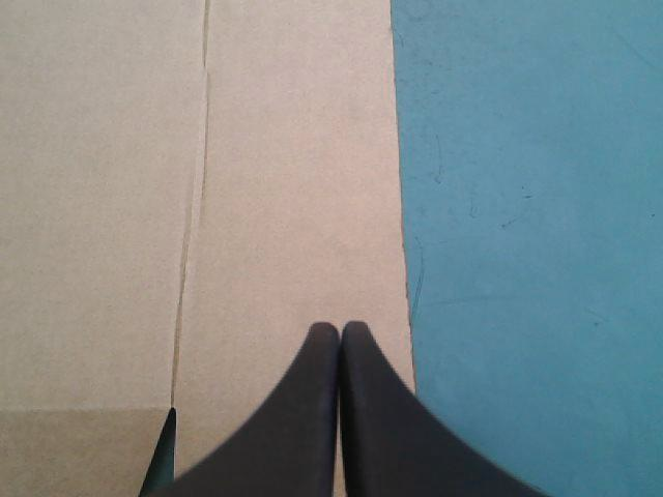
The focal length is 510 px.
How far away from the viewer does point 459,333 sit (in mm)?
228

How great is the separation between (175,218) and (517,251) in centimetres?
16.3

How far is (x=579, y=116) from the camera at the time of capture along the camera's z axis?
0.856 feet

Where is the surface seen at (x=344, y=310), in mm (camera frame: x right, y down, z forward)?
(6, 39, 231)

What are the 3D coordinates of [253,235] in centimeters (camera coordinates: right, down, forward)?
(-3.7, 0.5, 24.4)

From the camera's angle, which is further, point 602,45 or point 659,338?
point 602,45

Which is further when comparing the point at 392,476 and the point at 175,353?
the point at 175,353

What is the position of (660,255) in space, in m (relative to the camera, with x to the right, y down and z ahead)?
(0.152, 0.014, 0.238)

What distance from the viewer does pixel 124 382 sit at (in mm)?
223

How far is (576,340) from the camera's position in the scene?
22.6 cm

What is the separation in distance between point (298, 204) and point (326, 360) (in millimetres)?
156

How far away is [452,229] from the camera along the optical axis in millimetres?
244

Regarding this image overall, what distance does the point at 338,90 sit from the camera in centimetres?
26.9

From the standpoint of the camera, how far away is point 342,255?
0.240m

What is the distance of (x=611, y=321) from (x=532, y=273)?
0.038m

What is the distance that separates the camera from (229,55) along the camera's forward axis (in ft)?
0.910

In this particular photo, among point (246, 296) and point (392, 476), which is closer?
point (392, 476)

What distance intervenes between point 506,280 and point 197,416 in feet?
0.488

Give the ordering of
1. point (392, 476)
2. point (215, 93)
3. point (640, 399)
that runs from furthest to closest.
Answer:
point (215, 93) → point (640, 399) → point (392, 476)

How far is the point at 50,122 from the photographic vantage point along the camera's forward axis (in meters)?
0.265

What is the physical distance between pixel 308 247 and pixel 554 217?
118 millimetres

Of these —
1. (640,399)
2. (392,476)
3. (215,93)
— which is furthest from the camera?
(215,93)

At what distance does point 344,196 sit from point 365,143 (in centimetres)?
3.1
